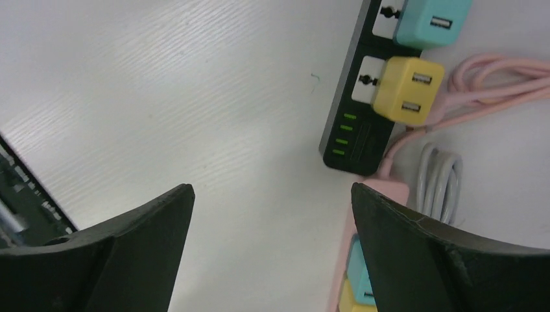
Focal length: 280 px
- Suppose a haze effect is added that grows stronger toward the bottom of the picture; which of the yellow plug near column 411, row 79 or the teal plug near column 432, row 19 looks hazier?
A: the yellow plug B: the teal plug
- A
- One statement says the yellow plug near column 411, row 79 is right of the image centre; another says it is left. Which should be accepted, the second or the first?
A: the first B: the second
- A
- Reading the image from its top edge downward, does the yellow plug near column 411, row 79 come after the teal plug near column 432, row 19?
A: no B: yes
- B
